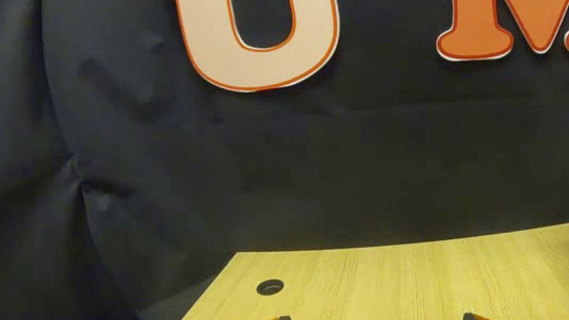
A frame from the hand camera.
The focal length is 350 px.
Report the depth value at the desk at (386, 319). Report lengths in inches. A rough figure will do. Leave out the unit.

17

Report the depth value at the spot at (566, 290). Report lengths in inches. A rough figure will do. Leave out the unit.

14

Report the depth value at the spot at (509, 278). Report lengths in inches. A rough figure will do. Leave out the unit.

17

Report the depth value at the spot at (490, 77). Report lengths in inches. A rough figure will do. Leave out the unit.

17

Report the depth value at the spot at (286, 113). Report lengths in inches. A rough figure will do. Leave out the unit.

22

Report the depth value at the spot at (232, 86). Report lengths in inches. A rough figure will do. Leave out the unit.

22

